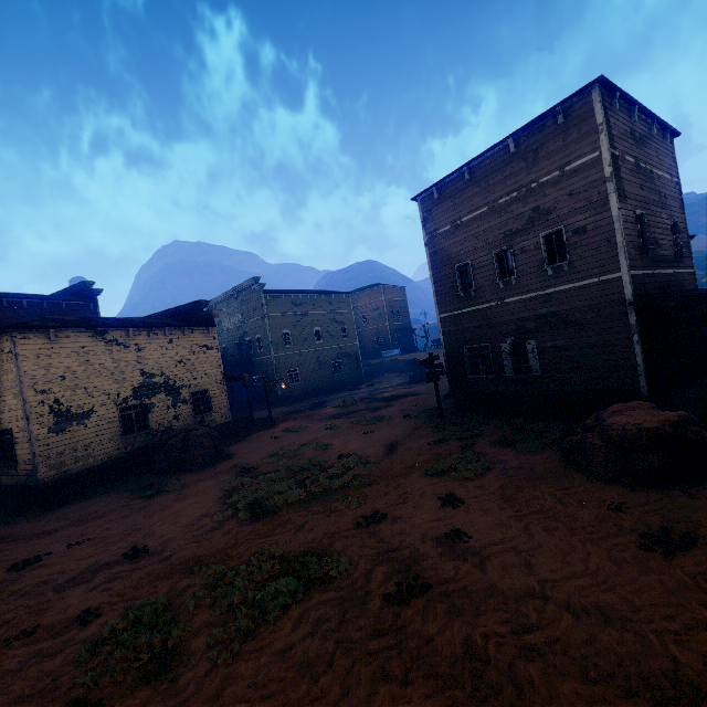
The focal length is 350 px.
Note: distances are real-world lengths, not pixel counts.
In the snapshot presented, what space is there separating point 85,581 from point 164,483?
719 cm

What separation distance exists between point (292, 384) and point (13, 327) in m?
23.6

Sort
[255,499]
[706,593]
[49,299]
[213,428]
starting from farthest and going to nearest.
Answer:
[49,299], [213,428], [255,499], [706,593]

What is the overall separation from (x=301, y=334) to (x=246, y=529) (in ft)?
95.2

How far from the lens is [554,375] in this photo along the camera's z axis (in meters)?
13.6

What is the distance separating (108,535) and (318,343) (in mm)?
29295

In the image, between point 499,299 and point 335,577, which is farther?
point 499,299

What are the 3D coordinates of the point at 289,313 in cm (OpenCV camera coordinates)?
(-654, -415, 3641)

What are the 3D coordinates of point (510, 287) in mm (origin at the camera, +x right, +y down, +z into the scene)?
(6478, -2705, 14547)

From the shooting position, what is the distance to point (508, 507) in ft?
25.3

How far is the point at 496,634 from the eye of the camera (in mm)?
4590

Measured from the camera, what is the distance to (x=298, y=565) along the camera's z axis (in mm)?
6789

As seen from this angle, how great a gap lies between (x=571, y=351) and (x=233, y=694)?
13526mm

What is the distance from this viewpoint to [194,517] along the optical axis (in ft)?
34.2

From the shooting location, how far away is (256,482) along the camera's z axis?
1275 cm

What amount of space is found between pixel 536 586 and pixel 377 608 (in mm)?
2414

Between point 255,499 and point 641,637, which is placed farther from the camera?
point 255,499

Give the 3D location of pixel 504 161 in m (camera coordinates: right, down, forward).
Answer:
(5.99, -7.61, 14.04)

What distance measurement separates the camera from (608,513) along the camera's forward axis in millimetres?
6898

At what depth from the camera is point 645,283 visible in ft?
40.0

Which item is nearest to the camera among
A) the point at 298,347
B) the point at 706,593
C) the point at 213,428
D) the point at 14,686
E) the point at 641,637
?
the point at 641,637

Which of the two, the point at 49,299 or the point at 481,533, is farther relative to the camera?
the point at 49,299

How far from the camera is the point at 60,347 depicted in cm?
1482
